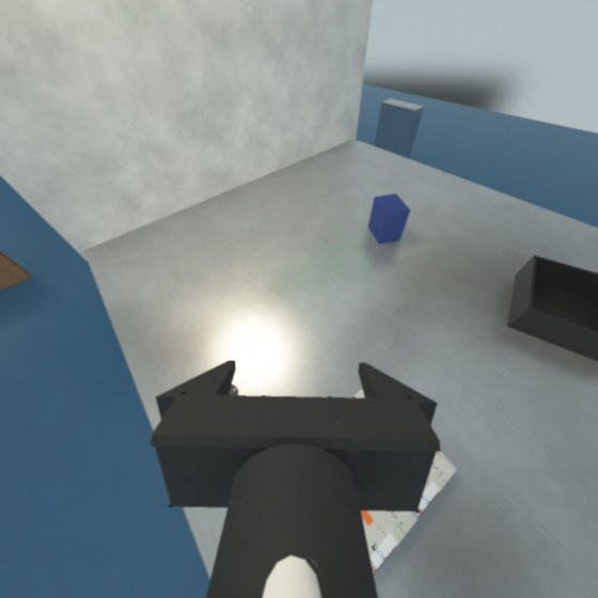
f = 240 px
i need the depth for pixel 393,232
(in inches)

about 19.0in

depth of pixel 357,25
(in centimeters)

about 61.4cm

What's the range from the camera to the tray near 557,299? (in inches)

about 15.5in

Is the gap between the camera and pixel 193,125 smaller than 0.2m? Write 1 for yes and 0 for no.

0

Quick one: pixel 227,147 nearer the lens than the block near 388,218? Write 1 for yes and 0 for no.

0

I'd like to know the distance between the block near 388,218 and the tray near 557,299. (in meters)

about 0.301m

